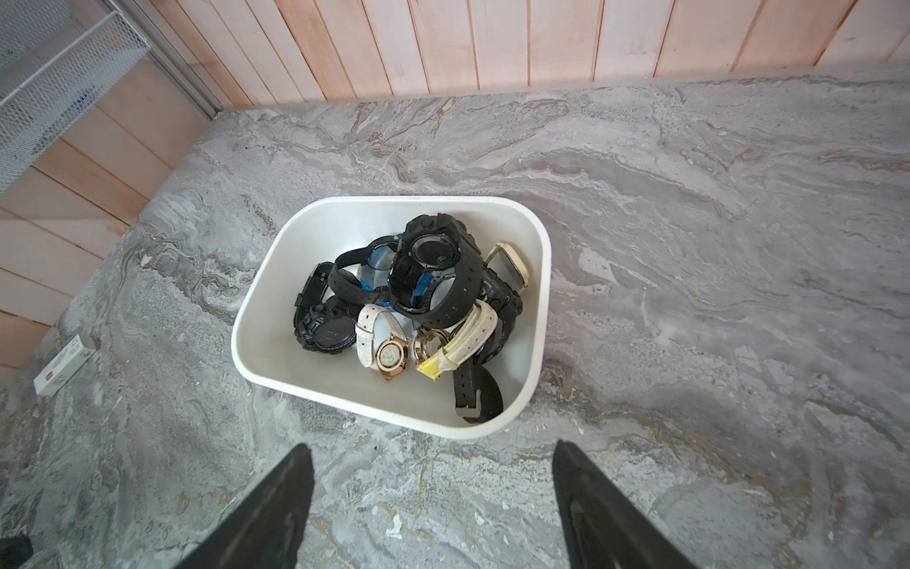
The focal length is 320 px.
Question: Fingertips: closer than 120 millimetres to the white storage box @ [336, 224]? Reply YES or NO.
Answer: NO

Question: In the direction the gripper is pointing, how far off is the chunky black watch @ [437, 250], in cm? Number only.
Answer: 16.4

